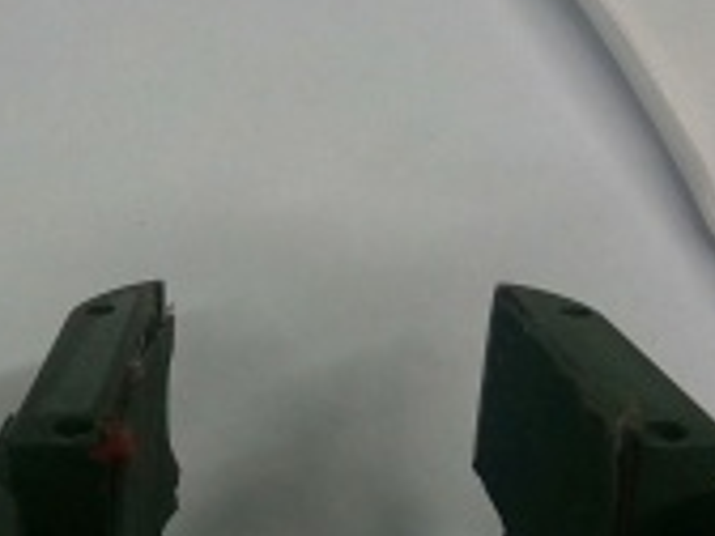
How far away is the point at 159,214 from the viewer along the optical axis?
0.446 feet

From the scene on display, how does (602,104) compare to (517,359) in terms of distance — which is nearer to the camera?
(517,359)

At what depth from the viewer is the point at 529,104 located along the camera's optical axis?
0.507ft

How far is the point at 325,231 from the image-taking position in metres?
0.138

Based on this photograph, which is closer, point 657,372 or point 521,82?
point 657,372

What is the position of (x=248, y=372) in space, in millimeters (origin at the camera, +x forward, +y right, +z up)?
(125, -15, -14)

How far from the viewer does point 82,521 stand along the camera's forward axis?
68 millimetres

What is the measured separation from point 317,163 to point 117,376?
2.84 inches

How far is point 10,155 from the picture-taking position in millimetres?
138

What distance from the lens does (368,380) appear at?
5.00 inches

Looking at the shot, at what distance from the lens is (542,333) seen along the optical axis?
91 mm

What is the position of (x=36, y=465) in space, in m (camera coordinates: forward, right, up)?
(0.068, -0.025, -0.015)

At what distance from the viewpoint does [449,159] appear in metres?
0.147

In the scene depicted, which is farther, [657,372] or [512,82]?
[512,82]

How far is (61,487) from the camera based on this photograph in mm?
68

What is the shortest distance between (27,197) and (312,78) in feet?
0.162

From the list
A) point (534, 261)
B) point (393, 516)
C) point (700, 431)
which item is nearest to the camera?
point (700, 431)

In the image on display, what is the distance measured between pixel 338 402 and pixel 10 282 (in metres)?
0.050

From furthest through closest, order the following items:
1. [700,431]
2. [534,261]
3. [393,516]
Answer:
1. [534,261]
2. [393,516]
3. [700,431]

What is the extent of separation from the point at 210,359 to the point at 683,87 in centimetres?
9.0

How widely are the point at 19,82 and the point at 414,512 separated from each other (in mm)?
91

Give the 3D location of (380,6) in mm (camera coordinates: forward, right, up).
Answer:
(162, 3, 44)

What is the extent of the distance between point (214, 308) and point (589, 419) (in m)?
0.065
